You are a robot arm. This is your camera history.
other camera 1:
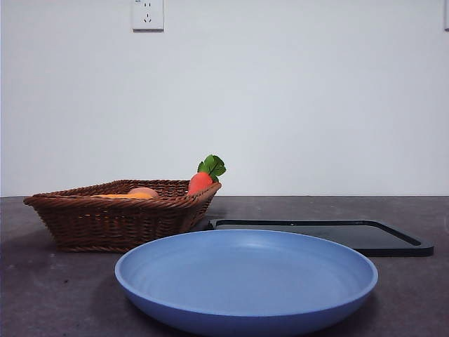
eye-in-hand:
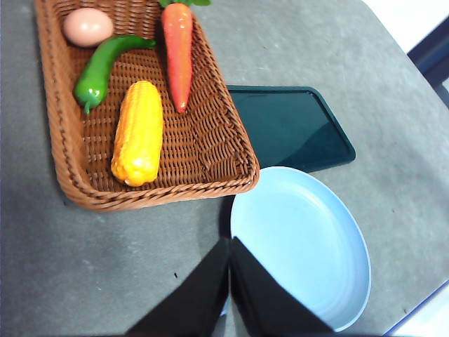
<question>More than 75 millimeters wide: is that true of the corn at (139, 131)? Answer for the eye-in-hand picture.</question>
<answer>nope</answer>
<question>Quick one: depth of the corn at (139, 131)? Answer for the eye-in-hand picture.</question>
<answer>Looking through the camera, the corn at (139, 131) is about 316 millimeters away.</answer>
